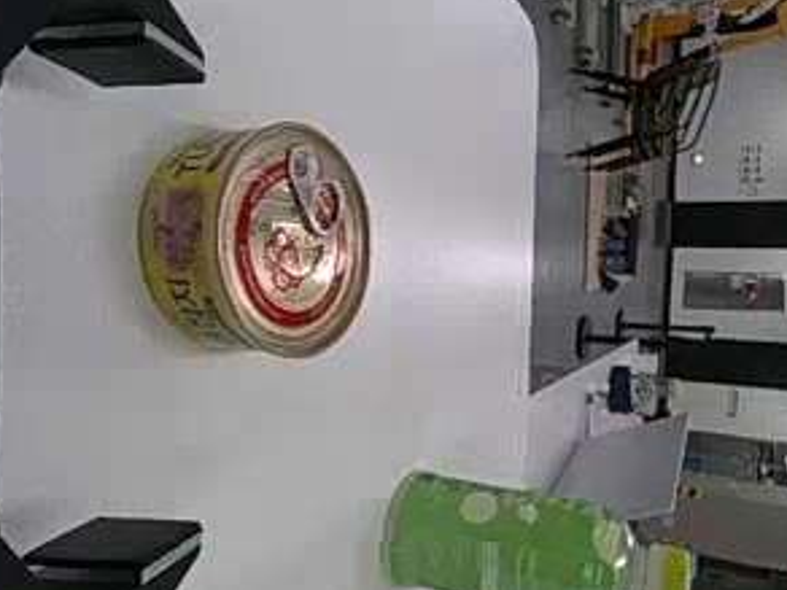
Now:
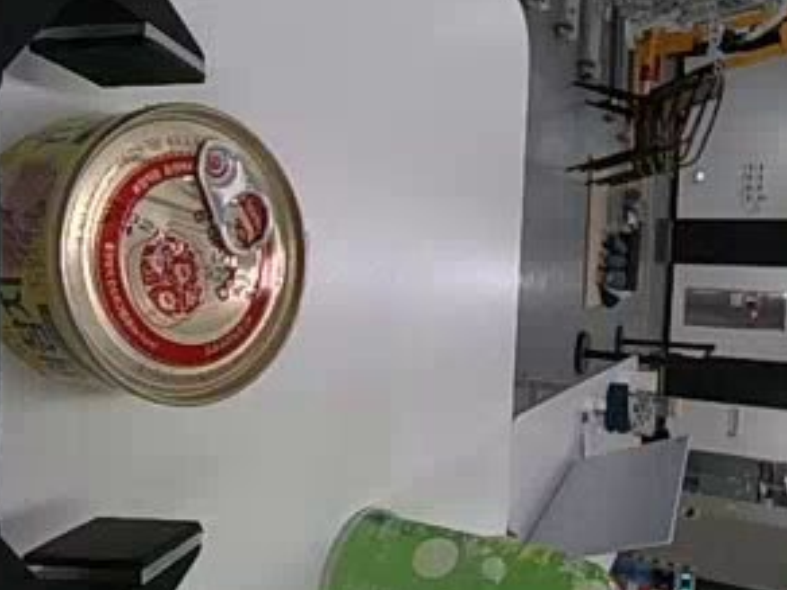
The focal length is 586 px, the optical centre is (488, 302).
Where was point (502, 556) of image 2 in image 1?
[534, 503]
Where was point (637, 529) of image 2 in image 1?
[642, 502]
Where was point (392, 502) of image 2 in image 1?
[433, 467]
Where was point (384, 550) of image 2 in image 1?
[435, 503]
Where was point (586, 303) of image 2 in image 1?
[586, 287]
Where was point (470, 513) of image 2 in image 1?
[495, 479]
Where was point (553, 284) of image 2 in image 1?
[555, 270]
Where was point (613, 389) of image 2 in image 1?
[615, 371]
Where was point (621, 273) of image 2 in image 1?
[620, 257]
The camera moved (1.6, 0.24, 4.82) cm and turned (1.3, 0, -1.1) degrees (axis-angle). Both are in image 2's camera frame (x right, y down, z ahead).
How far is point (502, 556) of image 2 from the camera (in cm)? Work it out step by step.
In image 1: (534, 503)
Lens distortion: small
With the camera's turn undone = (534, 503) rotated by (-1.3, 0, 1.1) degrees = (530, 519)
Shift in y = 519 − 556 = -37 px
Pixels from centre = 519 − 302 = 217 px
Depth = (focal length × move down − pixels from centre × move ahead) ÷ shift = (586 × 0.24 − 217 × 4.82) ÷ (-37) = (140.64 − 1045.94) ÷ (-37) = -905.3 ÷ (-37) = 24.5 cm
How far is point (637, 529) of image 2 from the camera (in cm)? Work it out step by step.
In image 1: (642, 502)
Lens distortion: small
With the camera's turn undone = (642, 502) rotated by (-1.3, 0, 1.1) degrees = (639, 520)
Shift in y = 520 − 529 = -9 px, too small to triangulate
Estimated depth ≈ 83.4 cm
